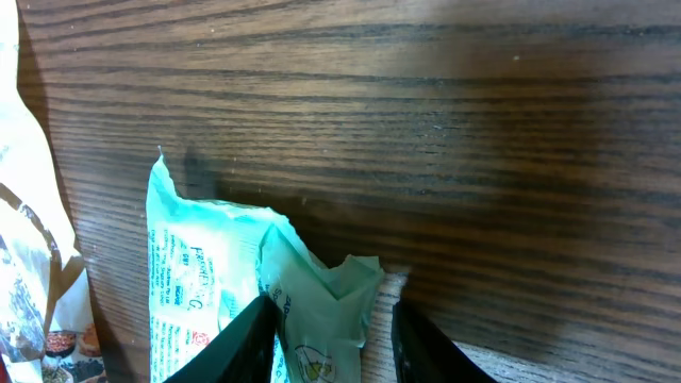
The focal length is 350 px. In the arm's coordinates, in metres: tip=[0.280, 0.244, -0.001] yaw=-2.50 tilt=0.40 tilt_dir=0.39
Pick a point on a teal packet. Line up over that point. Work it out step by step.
Teal packet: at (230, 253)
Spot straight below the gripper: (337, 316)
Gap right in the image ≈ -0.028 m
Gap up in the image ≈ 0.018 m
Image right, in the arm's axes = (cos(yaw), sin(yaw)) = (cos(-2.50), sin(-2.50)) = (-0.801, -0.598)
Image up, in the arm's axes = (-sin(yaw), cos(yaw)) = (0.598, -0.801)
Move = gap right × image right + gap up × image up = -0.028 × (-0.801, -0.598) + 0.018 × (0.598, -0.801) = (0.033, 0.002) m
Goal = tip + move = (0.280, 0.244) + (0.033, 0.002) = (0.313, 0.246) m
Length of the move = √(0.033² + 0.002²) = 0.033 m
Already lined up (within 0.02 m)? 0.033 ≥ 0.02, so no
